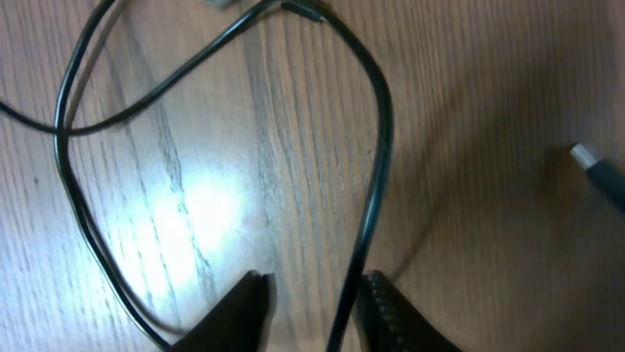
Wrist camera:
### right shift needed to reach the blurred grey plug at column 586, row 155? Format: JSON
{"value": true}

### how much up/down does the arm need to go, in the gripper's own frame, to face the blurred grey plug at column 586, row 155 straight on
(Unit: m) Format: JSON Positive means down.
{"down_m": -0.007}

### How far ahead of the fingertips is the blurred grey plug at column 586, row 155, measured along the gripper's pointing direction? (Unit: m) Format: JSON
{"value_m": 0.088}

